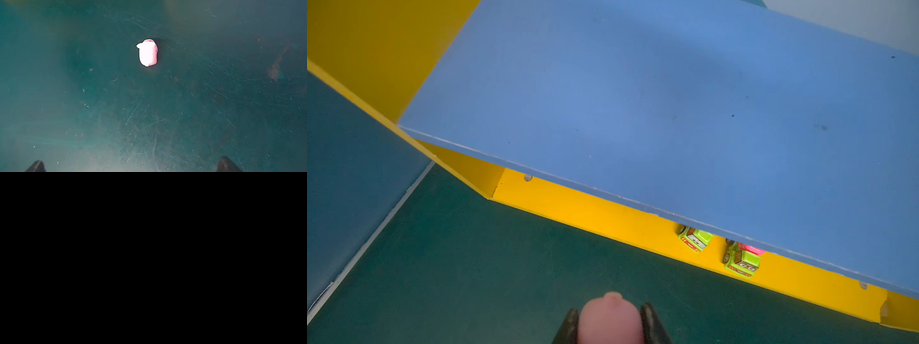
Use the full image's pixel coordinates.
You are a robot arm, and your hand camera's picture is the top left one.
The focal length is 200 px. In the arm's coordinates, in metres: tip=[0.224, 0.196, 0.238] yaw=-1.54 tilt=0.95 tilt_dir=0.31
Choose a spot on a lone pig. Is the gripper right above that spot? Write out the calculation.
Lone pig: pixel (147, 52)
Where the gripper would land: (179, 159)
Offset right in the picture ≈ -0.031 m
Offset up in the picture ≈ 0.152 m
Picture right, in the arm's axes = (cos(yaw), sin(yaw)) = (cos(-1.54), sin(-1.54)) = (0.031, -1.000)
Picture up, in the arm's axes = (-sin(yaw), cos(yaw)) = (1.000, 0.031)
Move = offset right × picture right + offset up × picture up = -0.031 × (0.031, -1.000) + 0.152 × (1.000, 0.031) = (0.151, 0.036) m
Goal = tip + move = (0.224, 0.196) + (0.151, 0.036) = (0.375, 0.232) m
Distance to move = √(0.151² + 0.036²) = 0.155 m
Lined up (within 0.02 m)? 0.155 ≥ 0.02, so no
